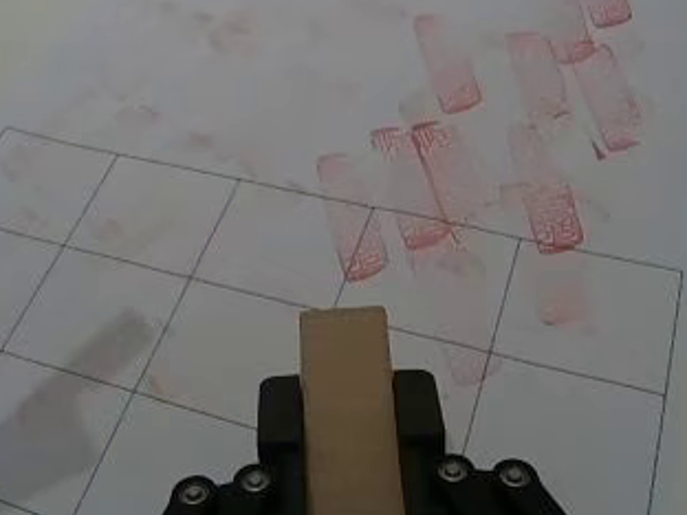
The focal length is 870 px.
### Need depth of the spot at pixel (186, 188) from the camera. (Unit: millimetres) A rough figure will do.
229 mm

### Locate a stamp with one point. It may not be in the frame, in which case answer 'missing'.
(346, 469)

